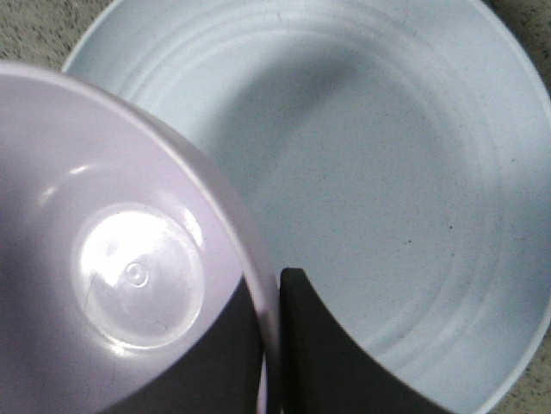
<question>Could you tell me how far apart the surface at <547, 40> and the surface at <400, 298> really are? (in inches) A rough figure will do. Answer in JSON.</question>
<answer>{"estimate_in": 4}</answer>
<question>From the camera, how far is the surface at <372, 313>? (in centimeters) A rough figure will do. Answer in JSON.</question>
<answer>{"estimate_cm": 17}</answer>
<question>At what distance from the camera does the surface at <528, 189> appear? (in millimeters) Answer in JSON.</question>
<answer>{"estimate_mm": 152}</answer>
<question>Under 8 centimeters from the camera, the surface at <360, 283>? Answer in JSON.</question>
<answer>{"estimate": false}</answer>
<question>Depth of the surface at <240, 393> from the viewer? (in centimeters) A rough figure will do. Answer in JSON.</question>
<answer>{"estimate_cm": 6}</answer>
